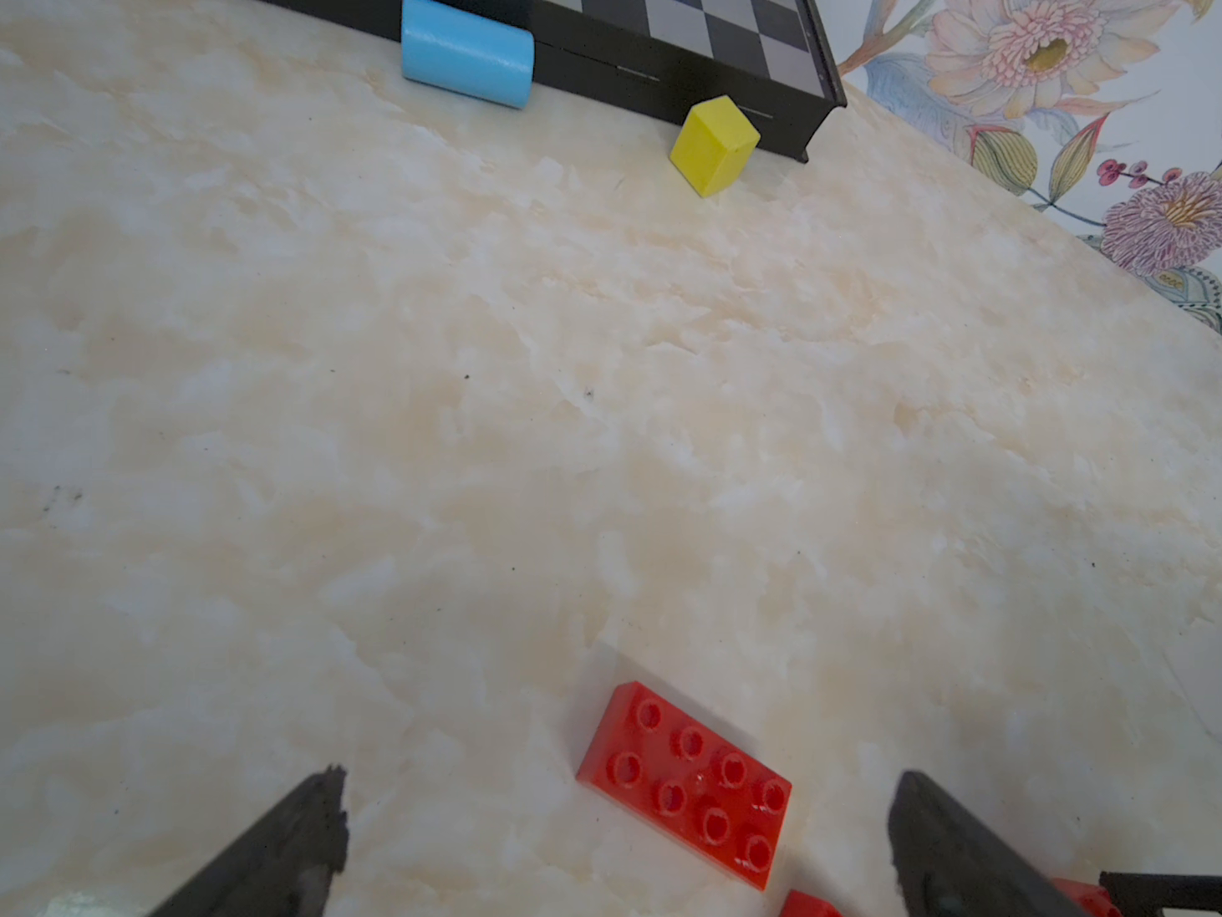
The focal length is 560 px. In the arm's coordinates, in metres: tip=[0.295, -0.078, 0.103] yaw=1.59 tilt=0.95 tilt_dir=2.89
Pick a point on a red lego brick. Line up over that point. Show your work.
Red lego brick: pixel (663, 764)
Where the gripper would land: (514, 787)
Offset right in the picture ~ 0.043 m
Offset up in the picture ~ 0.006 m
Picture right, in the arm's axes = (cos(yaw), sin(yaw)) = (cos(1.59), sin(1.59)) = (-0.019, 1.000)
Picture up, in the arm's axes = (-sin(yaw), cos(yaw)) = (-1.000, -0.019)
Move = offset right * picture right + offset up * picture up = 0.043 * (-0.019, 1.000) + 0.006 * (-1.000, -0.019) = (-0.007, 0.043) m
Goal = tip + move = (0.295, -0.078) + (-0.007, 0.043) = (0.288, -0.035) m
Length of the move = sqrt((-0.007)**2 + 0.043**2) = 0.044 m
Already lined up (within 0.02 m)? 0.044 >= 0.02, so no
